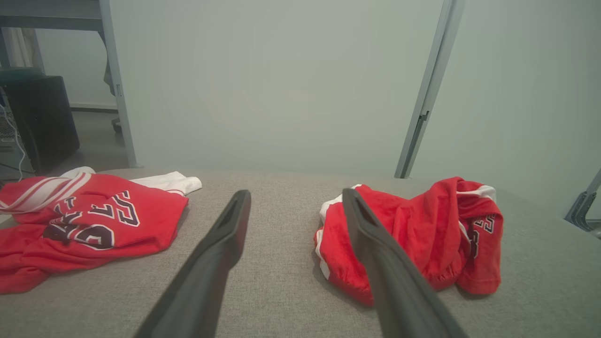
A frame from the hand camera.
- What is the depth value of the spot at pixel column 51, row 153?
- ~43.4 inches
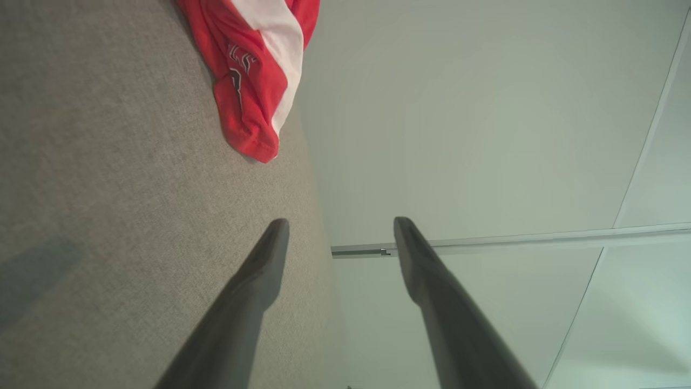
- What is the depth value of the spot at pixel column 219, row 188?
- ~7.8 inches
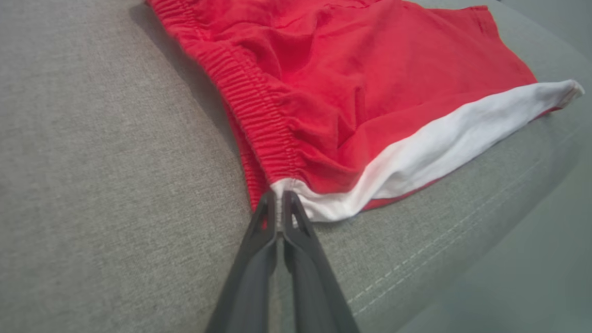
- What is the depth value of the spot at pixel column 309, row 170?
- ~4.6 inches
